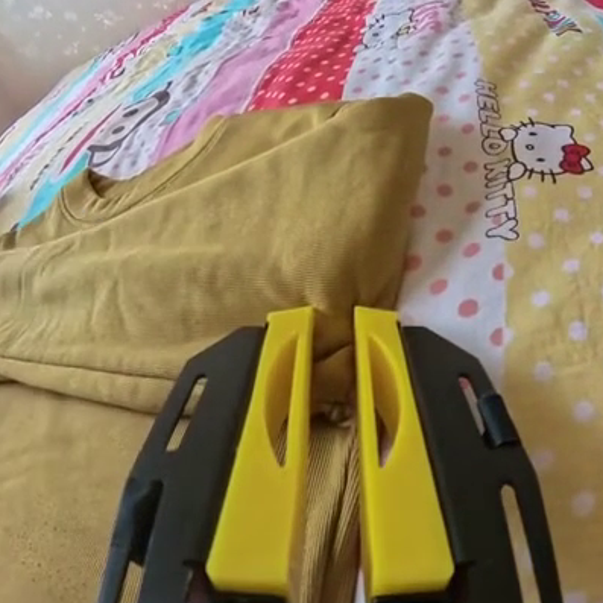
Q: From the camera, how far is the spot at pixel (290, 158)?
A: approximately 22 cm
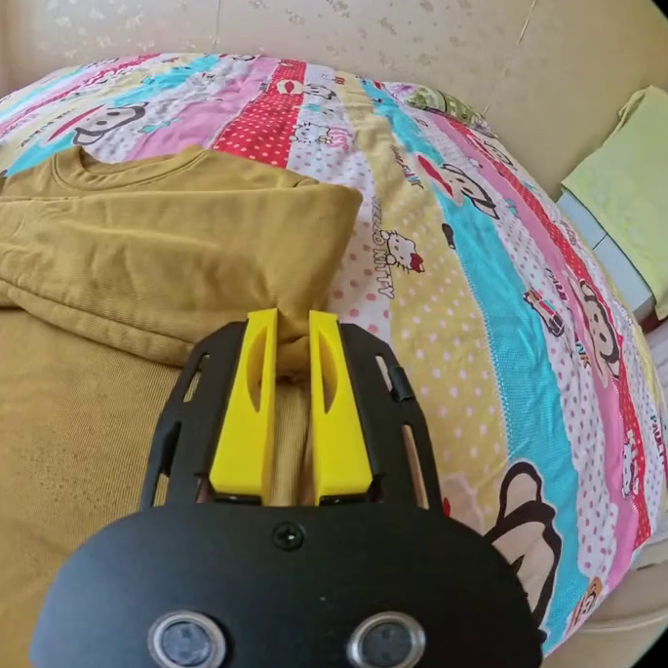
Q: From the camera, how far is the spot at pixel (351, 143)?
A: approximately 39 cm
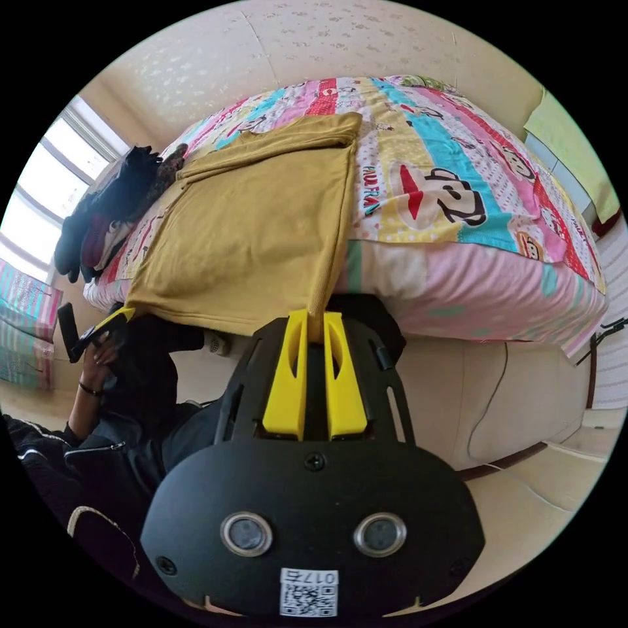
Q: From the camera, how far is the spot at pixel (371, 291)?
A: approximately 25 cm
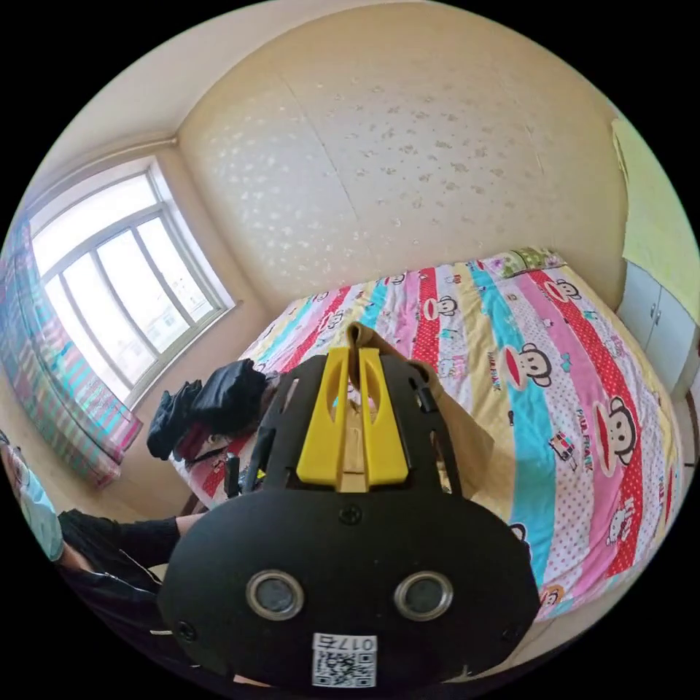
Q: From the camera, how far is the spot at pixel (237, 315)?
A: approximately 189 cm
